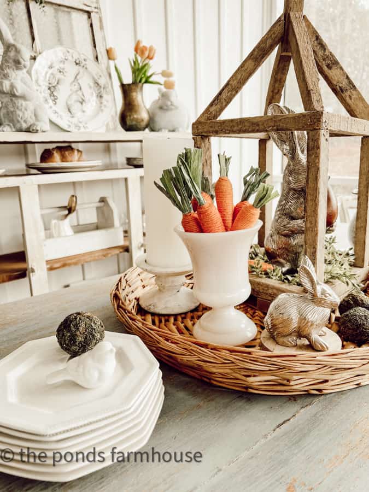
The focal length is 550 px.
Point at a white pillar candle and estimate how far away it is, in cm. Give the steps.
Location: (160, 204)
Edges: (160, 134), (164, 267)
Apparent size = √((164 − 160)² + (267 − 134)²) = 133 px
Physical size ≈ 21.6 cm
Distance = focal length × physical size / apparent size = 550 × 21.6 / 133 = 89.3 cm
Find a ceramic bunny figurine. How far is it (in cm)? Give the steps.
Location: (289, 198)
Edges: (286, 270), (291, 110)
Apparent size = √((291 − 286)² + (270 − 110)²) = 160 px
Physical size ≈ 27.4 cm
Distance = focal length × physical size / apparent size = 550 × 27.4 / 160 = 94.2 cm
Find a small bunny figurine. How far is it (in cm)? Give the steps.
Location: (302, 311)
Edges: (283, 346), (314, 269)
Apparent size = √((314 − 283)² + (346 − 269)²) = 83 px
Physical size ≈ 11.0 cm
Distance = focal length × physical size / apparent size = 550 × 11.0 / 83 = 72.9 cm
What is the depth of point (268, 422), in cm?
66.6
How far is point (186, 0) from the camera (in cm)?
210.2
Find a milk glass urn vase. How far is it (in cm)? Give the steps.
Location: (222, 282)
Edges: (216, 232), (227, 344)
Apparent size = √((227 − 216)² + (344 − 232)²) = 113 px
Physical size ≈ 15.8 cm
Distance = focal length × physical size / apparent size = 550 × 15.8 / 113 = 76.9 cm
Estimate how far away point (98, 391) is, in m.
0.642
